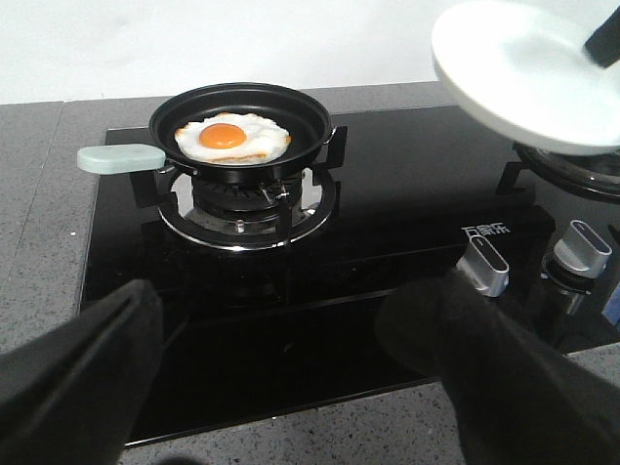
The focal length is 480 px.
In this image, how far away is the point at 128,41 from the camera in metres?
0.61

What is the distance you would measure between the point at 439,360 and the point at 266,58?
24.98 inches

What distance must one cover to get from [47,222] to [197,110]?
176 millimetres

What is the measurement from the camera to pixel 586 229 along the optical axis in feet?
1.35

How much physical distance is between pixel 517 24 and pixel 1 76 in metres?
0.60

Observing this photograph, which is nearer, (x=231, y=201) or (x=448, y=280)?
(x=448, y=280)

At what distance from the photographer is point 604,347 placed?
0.36 meters

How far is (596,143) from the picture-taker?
335 mm

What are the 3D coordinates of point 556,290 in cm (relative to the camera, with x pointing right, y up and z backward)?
(20.4, -4.8, -40.5)

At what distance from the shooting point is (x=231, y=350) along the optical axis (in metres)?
0.35

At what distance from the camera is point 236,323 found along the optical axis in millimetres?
367

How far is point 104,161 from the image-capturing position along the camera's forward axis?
1.060 ft

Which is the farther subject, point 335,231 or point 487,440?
point 335,231

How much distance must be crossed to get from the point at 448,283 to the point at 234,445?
0.784 feet

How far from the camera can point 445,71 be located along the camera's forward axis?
35.3 centimetres

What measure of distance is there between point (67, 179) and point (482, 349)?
511 mm

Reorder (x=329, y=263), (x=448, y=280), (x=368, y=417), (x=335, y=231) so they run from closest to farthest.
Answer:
(x=448, y=280), (x=368, y=417), (x=329, y=263), (x=335, y=231)

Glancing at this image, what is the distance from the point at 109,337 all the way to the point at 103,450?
2.0 centimetres

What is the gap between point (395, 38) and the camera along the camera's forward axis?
70.8 cm

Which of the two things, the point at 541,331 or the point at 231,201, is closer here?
the point at 541,331

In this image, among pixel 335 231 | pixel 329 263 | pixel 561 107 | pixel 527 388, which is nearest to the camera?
pixel 527 388

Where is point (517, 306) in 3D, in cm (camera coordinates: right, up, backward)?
(16.7, -5.9, -39.1)

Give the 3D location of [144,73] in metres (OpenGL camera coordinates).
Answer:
(-0.223, 0.214, -0.646)
